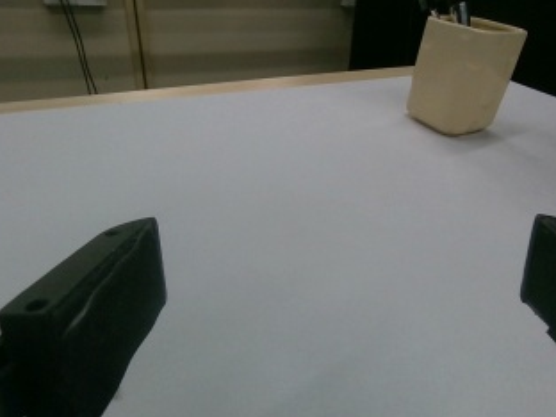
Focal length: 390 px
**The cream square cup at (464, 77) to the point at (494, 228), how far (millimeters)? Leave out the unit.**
174

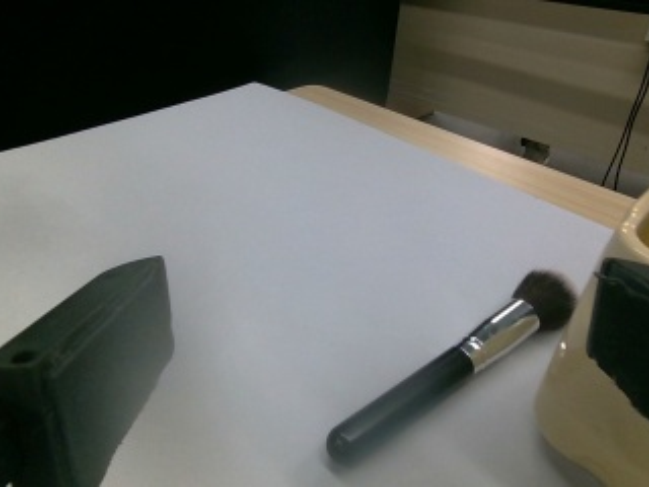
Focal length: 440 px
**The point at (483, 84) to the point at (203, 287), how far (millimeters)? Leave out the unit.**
1442

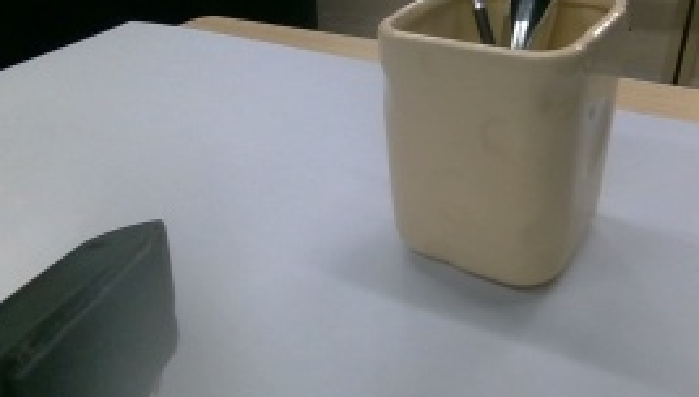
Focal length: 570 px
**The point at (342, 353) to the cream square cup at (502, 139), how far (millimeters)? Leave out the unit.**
105

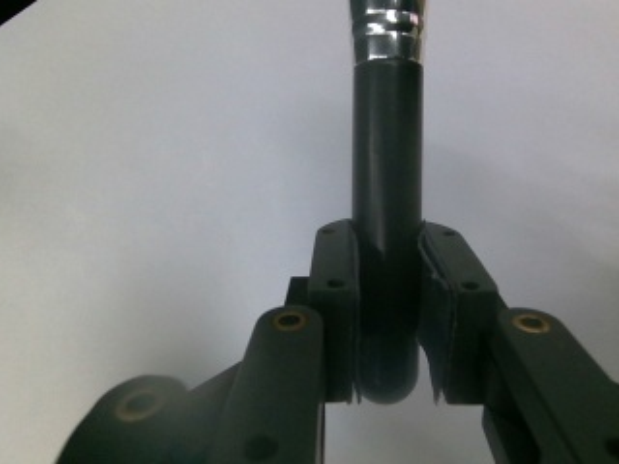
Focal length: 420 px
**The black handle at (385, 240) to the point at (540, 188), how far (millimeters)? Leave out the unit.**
121

